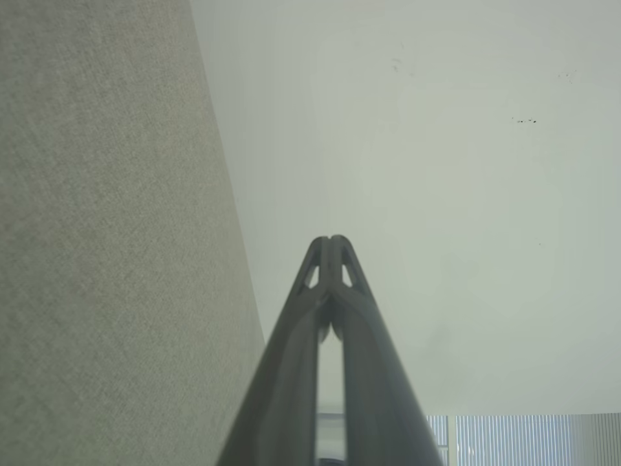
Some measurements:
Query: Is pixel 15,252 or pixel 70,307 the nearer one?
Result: pixel 15,252
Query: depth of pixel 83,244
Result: 18.1 centimetres
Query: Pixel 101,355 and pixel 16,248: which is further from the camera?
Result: pixel 101,355
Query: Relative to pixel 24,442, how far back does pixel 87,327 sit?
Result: 3.6 centimetres
